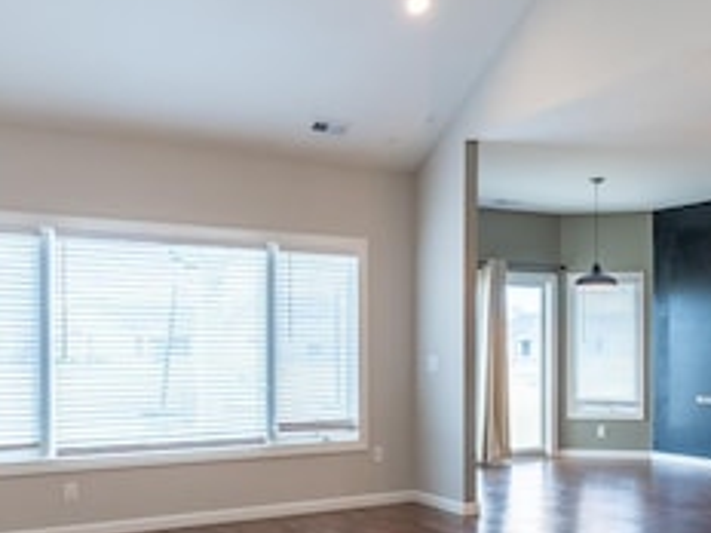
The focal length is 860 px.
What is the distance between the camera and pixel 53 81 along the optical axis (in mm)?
5666

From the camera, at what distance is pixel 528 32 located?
19.2 ft

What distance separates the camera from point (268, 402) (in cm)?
670

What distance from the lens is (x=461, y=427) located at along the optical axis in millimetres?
6519

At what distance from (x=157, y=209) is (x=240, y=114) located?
0.92m

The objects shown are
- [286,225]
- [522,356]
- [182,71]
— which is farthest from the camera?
[522,356]

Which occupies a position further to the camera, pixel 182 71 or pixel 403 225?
pixel 403 225

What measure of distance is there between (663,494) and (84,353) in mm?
4882

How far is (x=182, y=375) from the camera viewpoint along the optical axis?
6439mm

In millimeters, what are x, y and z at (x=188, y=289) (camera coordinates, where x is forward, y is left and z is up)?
(6508, 1203, -197)

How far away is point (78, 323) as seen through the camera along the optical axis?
6.10 m

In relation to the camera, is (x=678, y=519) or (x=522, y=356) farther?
(x=522, y=356)

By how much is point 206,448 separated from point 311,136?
246 cm

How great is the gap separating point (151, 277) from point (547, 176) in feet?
12.3

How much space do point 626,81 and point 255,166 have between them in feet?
9.69

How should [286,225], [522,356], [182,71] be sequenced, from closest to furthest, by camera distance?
[182,71]
[286,225]
[522,356]

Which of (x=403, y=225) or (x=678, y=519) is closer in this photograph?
(x=678, y=519)

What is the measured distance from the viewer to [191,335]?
6509 mm

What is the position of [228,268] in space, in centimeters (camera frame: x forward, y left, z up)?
(667, 93, -4)

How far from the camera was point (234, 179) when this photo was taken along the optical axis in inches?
266

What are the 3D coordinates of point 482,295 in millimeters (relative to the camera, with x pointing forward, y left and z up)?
(9611, -1456, -351)

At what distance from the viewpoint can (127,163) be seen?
21.0ft

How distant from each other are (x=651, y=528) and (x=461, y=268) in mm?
2388
